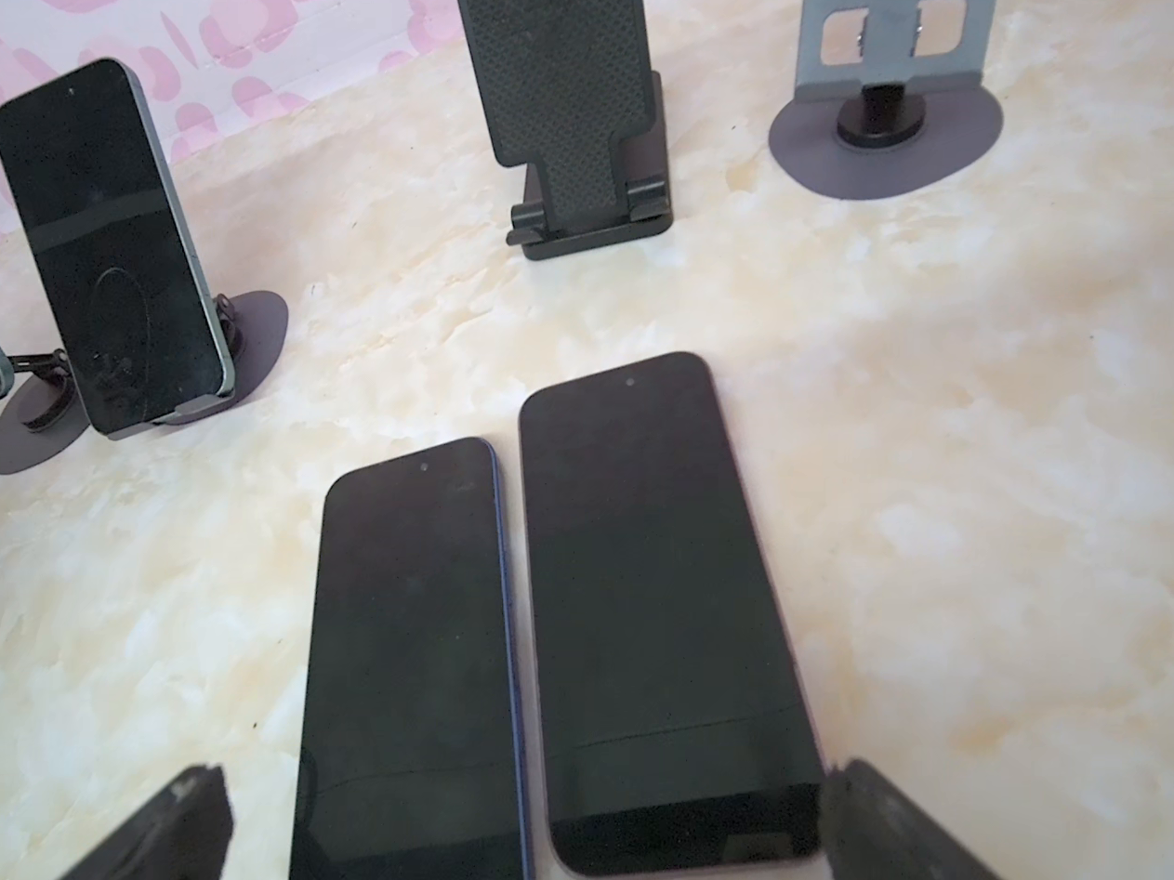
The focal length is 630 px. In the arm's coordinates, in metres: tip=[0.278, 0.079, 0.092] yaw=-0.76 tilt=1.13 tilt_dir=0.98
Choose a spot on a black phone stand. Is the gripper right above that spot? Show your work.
Black phone stand: pixel (547, 2)
Spot straight below the gripper: (621, 851)
Gap right in the picture ~ 0.015 m (as if seen from straight overhead; perspective puts the point's pixel left of the landing spot)
Gap up in the picture ~ 0.250 m
Picture right, in the arm's axes = (cos(yaw), sin(yaw)) = (cos(-0.76), sin(-0.76)) = (0.725, -0.689)
Picture up, in the arm's axes = (-sin(yaw), cos(yaw)) = (0.689, 0.725)
Move = gap right * picture right + gap up * picture up = 0.015 * (0.725, -0.689) + 0.250 * (0.689, 0.725) = (0.183, 0.171) m
Goal = tip + move = (0.278, 0.079) + (0.183, 0.171) = (0.461, 0.250) m
Distance to move = sqrt(0.183**2 + 0.171**2) = 0.250 m
Lined up (within 0.02 m)? 0.250 >= 0.02, so no
